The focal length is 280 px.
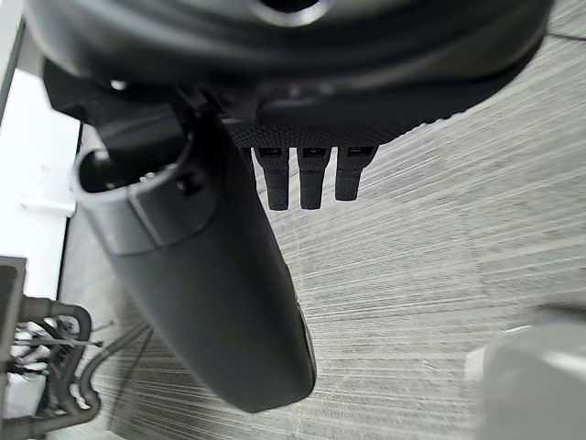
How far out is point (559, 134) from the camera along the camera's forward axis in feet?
1.690

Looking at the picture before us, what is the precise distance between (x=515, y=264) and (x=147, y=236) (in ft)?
2.154

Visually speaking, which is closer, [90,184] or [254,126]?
[90,184]

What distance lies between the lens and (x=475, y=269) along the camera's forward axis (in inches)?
22.35

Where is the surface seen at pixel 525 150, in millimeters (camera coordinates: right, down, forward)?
(456, -144, 548)

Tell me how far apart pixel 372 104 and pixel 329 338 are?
78.5 cm

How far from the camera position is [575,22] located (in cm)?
53.6

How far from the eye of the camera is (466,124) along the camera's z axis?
2.064 feet

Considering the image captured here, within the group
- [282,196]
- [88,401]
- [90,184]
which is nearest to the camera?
[90,184]

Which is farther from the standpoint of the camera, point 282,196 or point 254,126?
point 282,196

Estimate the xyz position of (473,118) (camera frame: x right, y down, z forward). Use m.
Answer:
(0.399, -0.235, 0.621)

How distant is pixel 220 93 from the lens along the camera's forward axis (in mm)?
50

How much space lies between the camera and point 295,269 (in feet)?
2.882

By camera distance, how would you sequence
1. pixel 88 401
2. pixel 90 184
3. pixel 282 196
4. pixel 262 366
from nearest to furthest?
pixel 90 184, pixel 262 366, pixel 282 196, pixel 88 401

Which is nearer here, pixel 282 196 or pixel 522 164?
pixel 282 196

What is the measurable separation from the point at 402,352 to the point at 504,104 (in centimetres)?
58.7

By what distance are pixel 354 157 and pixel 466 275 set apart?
22.93 inches

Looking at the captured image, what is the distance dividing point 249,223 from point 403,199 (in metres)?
0.690

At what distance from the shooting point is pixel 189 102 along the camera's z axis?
0.051m

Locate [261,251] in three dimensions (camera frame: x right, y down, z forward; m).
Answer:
(-0.008, 0.007, 0.064)

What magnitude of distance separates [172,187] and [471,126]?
739 millimetres

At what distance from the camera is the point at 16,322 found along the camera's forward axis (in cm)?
71.6

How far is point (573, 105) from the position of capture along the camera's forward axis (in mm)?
511
